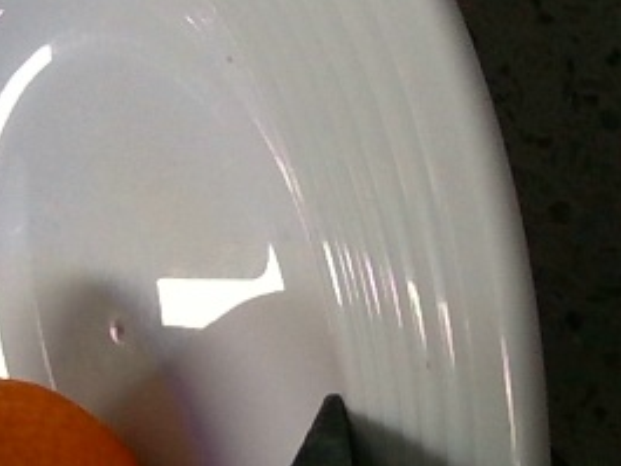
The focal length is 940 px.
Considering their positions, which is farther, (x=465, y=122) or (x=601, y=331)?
(x=601, y=331)

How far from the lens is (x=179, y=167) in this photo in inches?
5.55

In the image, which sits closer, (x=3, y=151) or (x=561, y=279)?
(x=561, y=279)

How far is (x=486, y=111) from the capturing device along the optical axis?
0.071 metres

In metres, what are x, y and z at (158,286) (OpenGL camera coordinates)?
(-0.024, -0.009, -0.151)

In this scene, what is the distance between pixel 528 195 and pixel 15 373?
0.379 ft

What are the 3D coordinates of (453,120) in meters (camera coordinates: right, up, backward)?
(0.011, 0.009, -0.072)

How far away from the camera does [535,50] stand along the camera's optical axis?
0.370ft

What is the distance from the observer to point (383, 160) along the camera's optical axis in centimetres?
8.2

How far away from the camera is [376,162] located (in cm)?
8.3

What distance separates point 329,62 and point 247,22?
16 mm

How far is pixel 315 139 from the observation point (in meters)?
0.092

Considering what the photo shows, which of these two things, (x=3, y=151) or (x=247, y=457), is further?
(x=3, y=151)

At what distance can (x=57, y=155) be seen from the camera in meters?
0.164

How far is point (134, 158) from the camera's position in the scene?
0.149 m

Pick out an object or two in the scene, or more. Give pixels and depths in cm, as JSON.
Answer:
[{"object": "plate", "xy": [66, 40], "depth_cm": 15.3}]

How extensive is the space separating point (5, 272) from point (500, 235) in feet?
0.444
